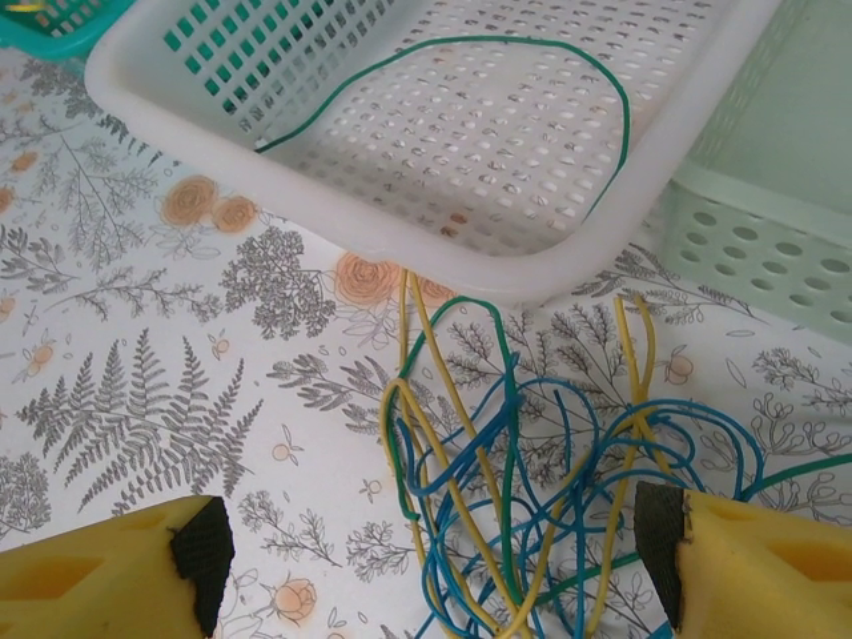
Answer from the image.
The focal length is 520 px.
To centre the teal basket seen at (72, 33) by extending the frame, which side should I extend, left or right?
left
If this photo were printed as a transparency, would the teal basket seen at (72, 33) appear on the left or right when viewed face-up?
left
